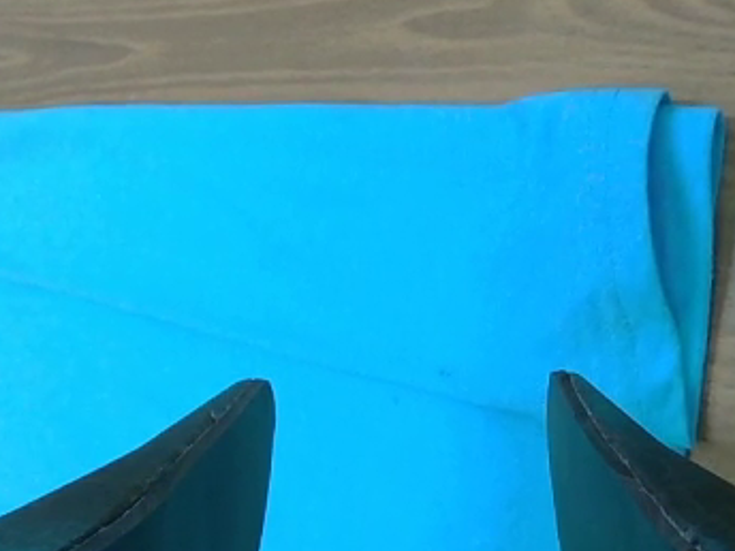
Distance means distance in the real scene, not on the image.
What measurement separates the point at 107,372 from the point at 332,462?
0.122 m

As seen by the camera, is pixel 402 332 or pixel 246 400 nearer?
pixel 246 400

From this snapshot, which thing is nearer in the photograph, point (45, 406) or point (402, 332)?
point (402, 332)

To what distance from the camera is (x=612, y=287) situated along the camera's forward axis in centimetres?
21.2

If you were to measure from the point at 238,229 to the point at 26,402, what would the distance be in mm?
149

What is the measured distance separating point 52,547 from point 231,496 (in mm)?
43

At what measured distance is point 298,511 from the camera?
282mm

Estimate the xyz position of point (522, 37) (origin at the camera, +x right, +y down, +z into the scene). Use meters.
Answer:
(0.046, -0.071, 0.248)

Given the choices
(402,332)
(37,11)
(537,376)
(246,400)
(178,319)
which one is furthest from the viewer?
(37,11)

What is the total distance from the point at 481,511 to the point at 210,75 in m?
0.195

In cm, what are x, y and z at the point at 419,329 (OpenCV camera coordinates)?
(1.6, 1.6, 25.6)

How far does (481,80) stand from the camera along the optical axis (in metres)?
0.256

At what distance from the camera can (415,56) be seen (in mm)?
272

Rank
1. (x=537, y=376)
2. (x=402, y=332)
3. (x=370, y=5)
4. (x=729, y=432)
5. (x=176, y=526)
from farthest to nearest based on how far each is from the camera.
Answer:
(x=370, y=5), (x=402, y=332), (x=537, y=376), (x=729, y=432), (x=176, y=526)

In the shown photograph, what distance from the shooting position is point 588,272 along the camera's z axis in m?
0.217

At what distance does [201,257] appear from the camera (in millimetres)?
318

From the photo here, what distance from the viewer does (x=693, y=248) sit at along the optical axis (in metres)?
0.203

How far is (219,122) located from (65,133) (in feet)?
0.308

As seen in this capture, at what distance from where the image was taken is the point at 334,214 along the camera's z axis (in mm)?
281

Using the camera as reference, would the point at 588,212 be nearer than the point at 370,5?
Yes

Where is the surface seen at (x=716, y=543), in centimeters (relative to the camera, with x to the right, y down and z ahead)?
(3.1, 2.4, 7.3)

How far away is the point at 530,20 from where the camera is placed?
0.810 feet
